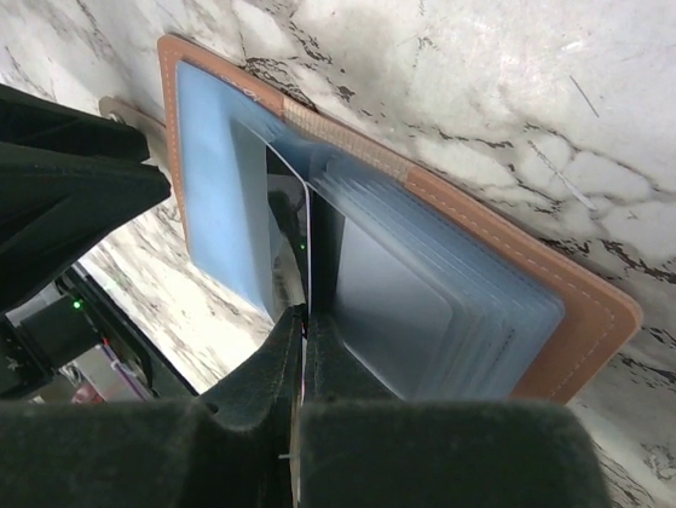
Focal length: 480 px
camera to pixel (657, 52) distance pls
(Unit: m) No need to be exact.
Estimated at 0.07 meters.
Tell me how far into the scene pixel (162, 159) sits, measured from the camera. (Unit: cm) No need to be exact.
About 21 centimeters from the camera.
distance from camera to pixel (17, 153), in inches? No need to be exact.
I'd estimate 6 inches.
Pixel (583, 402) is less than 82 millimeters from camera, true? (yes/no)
No.
